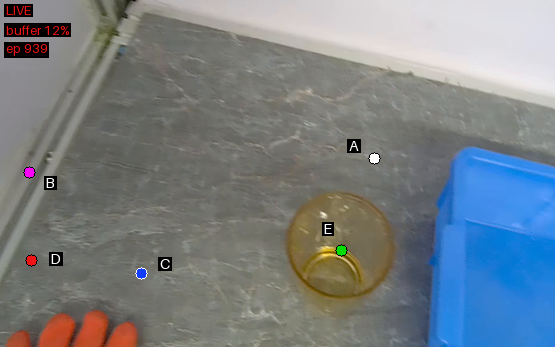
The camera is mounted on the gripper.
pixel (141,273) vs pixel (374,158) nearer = Pixel (141,273)
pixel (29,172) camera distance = 47.3 centimetres
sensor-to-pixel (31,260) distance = 40.3 centimetres
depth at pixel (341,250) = 38.5 centimetres
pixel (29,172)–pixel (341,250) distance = 32.7 centimetres
